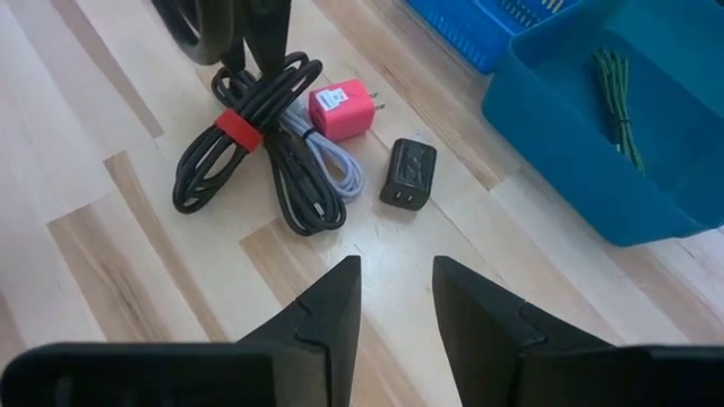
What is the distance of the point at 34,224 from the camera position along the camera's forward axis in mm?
223

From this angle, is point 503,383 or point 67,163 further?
point 67,163

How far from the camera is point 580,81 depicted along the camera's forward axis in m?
0.365

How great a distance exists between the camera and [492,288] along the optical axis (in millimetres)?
81

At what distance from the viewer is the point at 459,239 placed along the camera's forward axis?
0.269m

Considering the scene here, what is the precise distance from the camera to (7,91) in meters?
0.257

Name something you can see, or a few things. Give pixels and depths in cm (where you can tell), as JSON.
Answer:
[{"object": "pink charger", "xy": [343, 110], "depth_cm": 26.0}, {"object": "green cord", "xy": [617, 85]}, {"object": "coiled white cable", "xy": [333, 164]}, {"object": "small black adapter", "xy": [410, 172], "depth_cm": 24.8}]

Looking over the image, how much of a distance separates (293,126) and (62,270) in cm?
16.8

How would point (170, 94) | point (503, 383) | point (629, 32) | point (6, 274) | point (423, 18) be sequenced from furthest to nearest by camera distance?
point (629, 32), point (423, 18), point (170, 94), point (6, 274), point (503, 383)

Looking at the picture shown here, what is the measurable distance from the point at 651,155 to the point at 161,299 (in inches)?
16.62

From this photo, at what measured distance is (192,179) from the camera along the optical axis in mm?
225

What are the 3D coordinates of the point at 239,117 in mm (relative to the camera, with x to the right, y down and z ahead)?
(-77, -55, 227)

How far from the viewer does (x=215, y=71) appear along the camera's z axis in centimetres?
29.4

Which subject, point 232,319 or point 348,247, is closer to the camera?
point 232,319

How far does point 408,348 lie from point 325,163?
0.141m

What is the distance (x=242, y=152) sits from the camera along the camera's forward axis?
23.9 cm

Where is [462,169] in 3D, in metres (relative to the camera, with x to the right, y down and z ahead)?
(0.079, -0.030, 0.296)

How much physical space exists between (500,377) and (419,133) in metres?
0.256
